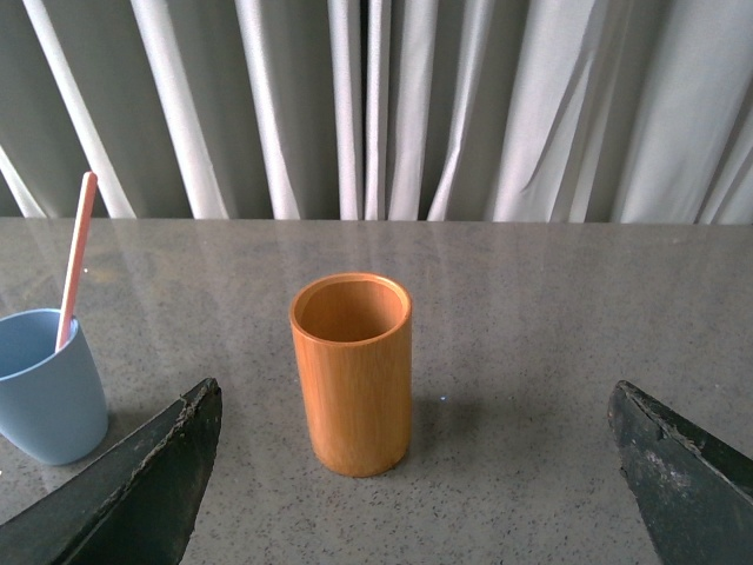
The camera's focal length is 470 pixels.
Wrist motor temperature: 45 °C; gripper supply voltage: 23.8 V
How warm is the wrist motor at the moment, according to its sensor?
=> 45 °C
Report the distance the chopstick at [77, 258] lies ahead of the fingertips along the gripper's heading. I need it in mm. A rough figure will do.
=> 217
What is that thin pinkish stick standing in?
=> The light blue cup
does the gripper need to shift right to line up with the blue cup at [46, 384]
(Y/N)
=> N
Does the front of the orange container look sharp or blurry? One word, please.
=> Sharp
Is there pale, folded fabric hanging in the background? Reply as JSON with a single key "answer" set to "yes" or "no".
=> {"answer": "yes"}
